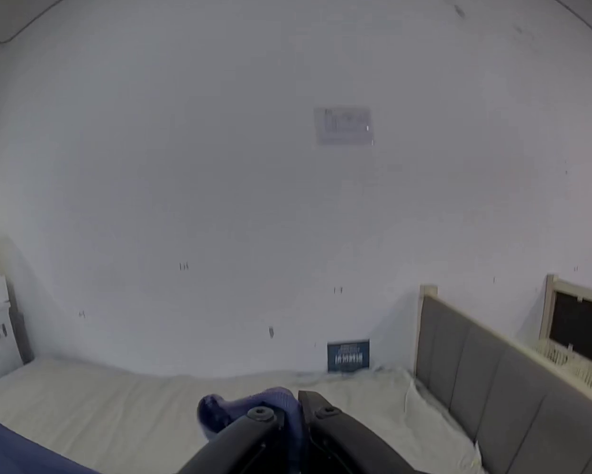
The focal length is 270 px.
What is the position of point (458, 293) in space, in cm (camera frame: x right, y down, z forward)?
(71.0, 22.3, 101.8)

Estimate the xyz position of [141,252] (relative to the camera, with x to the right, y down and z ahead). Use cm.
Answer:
(-65.9, 4.6, 103.2)

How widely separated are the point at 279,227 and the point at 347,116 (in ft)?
1.718

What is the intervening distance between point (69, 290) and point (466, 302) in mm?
1919

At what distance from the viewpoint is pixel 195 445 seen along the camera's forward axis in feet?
1.828

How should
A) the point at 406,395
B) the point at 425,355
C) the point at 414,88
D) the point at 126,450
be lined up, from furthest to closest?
1. the point at 414,88
2. the point at 425,355
3. the point at 406,395
4. the point at 126,450

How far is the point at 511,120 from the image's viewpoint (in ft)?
3.268

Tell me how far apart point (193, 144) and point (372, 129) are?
0.719 meters

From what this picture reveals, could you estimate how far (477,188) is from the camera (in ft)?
3.313

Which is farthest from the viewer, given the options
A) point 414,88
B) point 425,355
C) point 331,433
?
point 414,88

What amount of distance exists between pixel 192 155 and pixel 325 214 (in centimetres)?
58.5

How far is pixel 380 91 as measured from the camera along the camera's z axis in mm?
1007

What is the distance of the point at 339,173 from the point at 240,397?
2.978ft

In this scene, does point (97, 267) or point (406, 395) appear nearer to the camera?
point (406, 395)

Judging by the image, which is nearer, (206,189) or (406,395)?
(406,395)

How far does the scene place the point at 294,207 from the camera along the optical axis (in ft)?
3.359

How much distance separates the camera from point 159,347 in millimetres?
1031

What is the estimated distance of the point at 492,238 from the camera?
3.321 feet

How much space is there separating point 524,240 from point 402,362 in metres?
0.853

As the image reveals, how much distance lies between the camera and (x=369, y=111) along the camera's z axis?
39.80 inches

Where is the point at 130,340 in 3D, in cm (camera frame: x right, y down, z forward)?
(-77.5, 45.2, 103.3)

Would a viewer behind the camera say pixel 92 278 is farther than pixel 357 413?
Yes

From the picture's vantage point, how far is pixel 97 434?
0.526m
